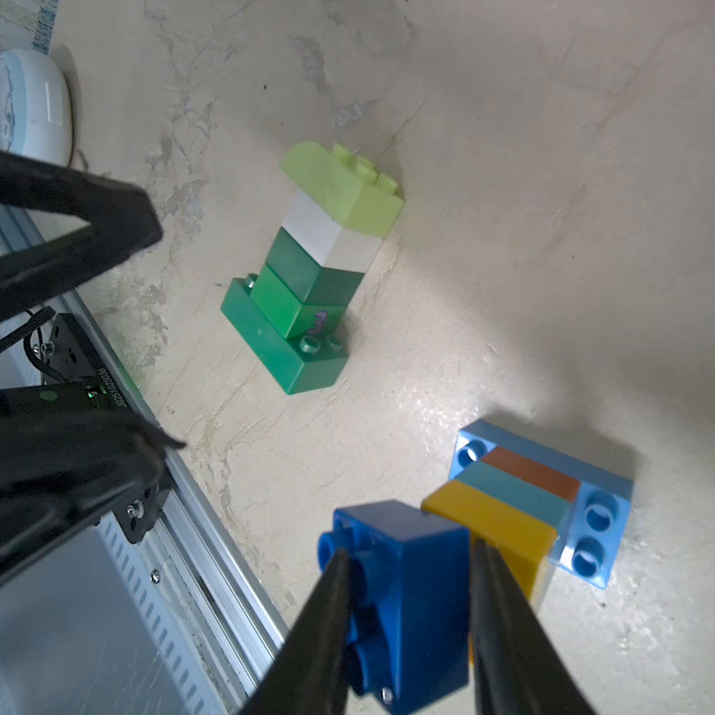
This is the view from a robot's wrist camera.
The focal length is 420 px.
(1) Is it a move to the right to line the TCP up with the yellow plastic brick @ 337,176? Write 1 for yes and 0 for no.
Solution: 0
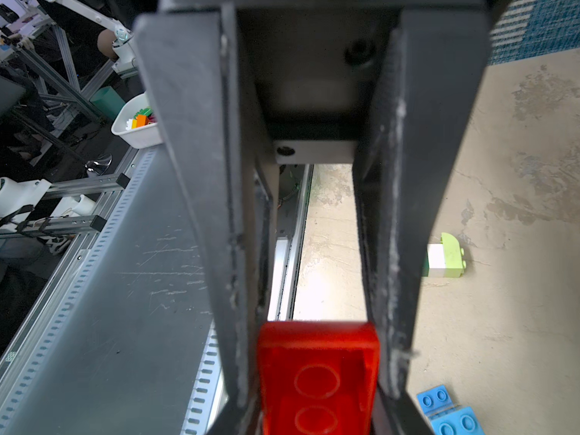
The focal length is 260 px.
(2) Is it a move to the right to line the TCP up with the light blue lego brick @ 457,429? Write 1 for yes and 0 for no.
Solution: 1
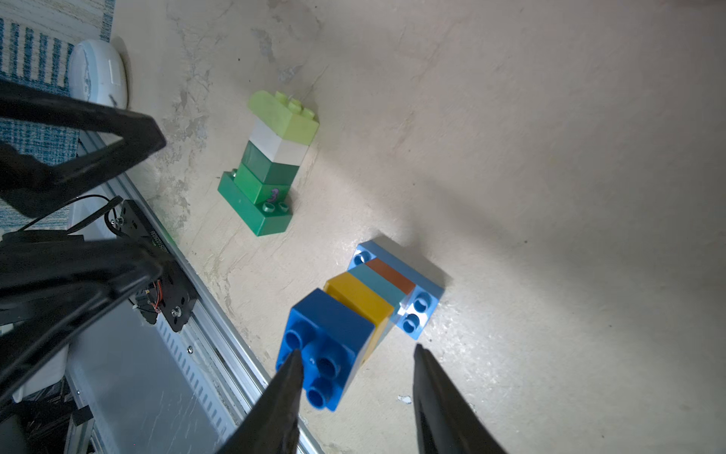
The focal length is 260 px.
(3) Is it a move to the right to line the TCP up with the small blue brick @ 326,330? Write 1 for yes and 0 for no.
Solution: 0
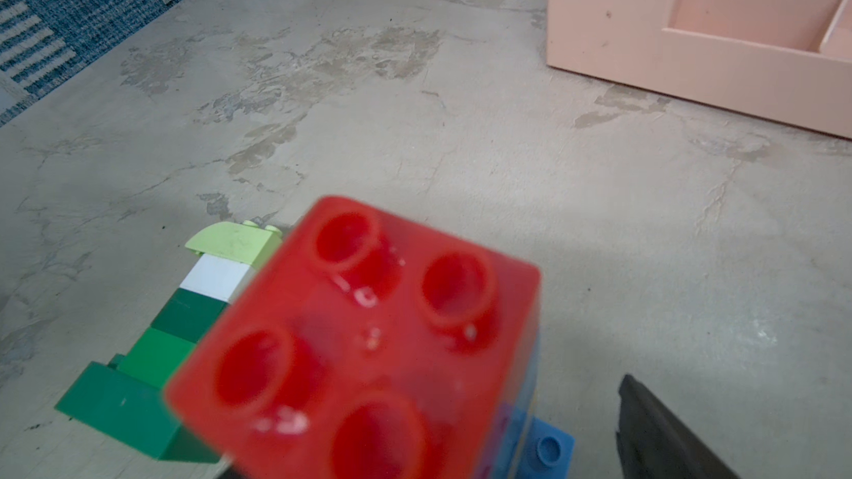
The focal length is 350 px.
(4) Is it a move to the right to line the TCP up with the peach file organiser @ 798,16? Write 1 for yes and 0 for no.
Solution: 1
